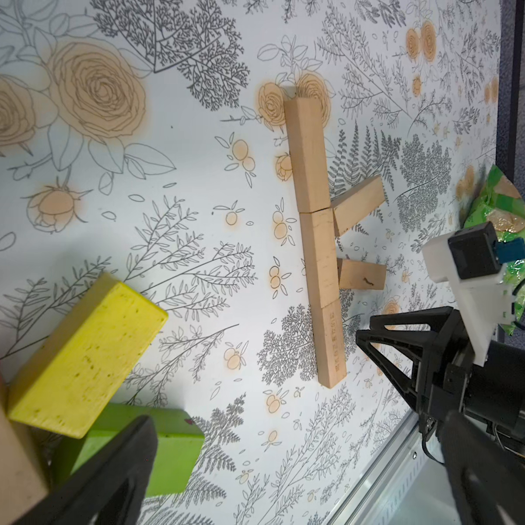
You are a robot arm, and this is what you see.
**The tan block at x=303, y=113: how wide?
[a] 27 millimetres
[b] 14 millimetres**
[a] 27 millimetres

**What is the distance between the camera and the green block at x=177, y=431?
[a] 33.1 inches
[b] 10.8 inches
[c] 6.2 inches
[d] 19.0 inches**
[c] 6.2 inches

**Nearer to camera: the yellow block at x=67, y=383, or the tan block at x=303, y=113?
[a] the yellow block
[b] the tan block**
[a] the yellow block

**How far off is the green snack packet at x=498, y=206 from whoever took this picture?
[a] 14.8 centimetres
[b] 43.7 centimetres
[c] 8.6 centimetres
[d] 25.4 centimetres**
[b] 43.7 centimetres

